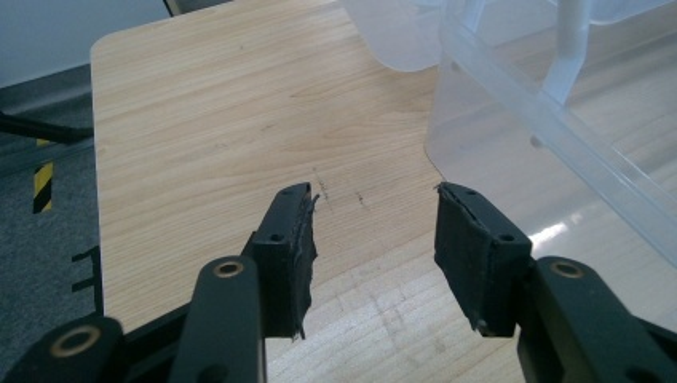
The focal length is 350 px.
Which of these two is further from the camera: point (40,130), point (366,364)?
Point (40,130)
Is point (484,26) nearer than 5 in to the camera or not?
No
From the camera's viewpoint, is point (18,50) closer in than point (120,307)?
No
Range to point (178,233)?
Roughly 9.0 in
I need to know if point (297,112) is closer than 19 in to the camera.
Yes
